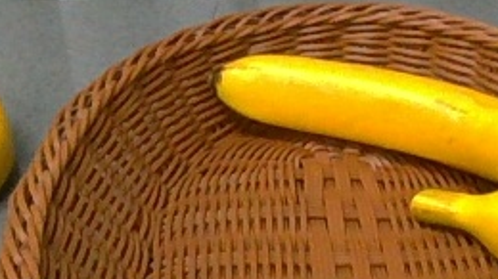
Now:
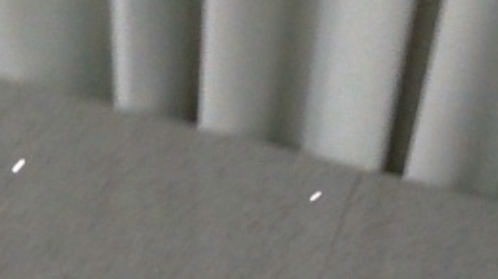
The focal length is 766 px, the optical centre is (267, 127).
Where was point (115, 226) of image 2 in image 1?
out of view
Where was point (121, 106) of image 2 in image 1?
out of view
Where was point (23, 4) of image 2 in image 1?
out of view
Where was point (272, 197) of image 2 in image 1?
[141, 26]
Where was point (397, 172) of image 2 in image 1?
out of view
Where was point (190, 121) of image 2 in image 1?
out of view
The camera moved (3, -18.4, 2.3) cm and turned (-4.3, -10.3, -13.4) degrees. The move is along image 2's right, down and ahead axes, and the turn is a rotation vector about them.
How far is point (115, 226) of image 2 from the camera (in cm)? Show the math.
Match in image 1: out of view, so can't triangulate
Depth ≈ 53.2 cm
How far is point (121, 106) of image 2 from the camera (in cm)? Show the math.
Match in image 1: out of view, so can't triangulate
Depth ≈ 64.6 cm
